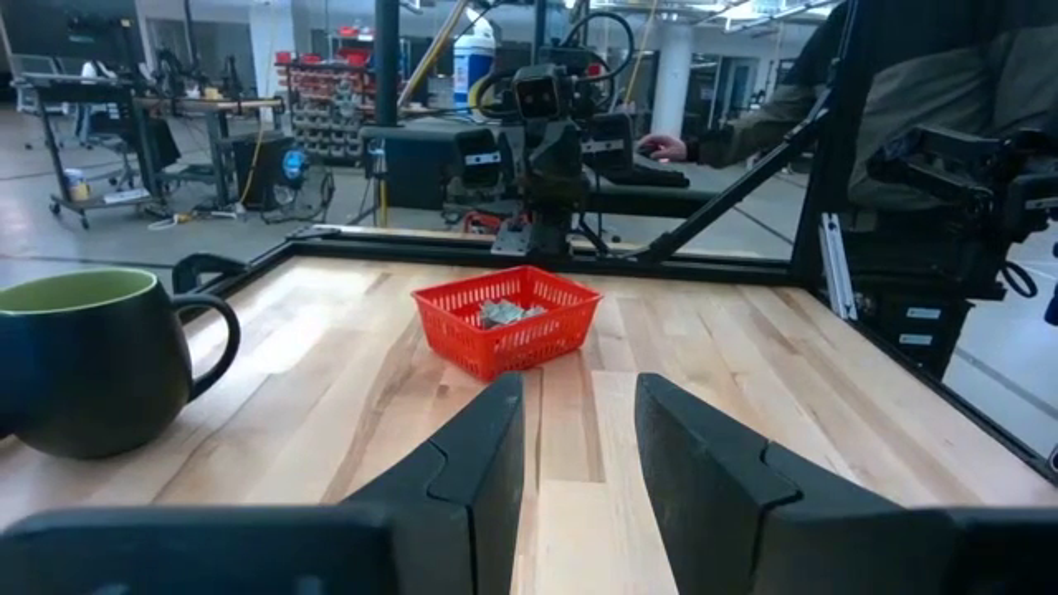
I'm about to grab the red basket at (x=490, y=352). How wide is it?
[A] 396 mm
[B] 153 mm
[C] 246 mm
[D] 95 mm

[B] 153 mm

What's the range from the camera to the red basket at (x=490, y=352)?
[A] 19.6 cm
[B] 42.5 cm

[B] 42.5 cm

